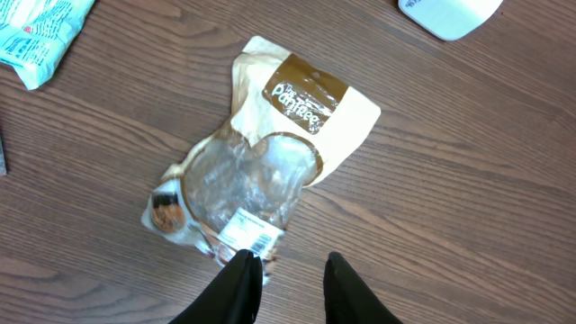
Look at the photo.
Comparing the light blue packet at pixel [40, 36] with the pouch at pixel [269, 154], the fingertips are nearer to the pouch.
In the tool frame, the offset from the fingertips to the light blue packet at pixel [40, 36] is 8.3 inches left, 2.4 inches up and 7.8 inches forward.
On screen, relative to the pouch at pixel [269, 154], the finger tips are lower.
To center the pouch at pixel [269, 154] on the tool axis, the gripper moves 0.7 inches left and 1.9 inches down.
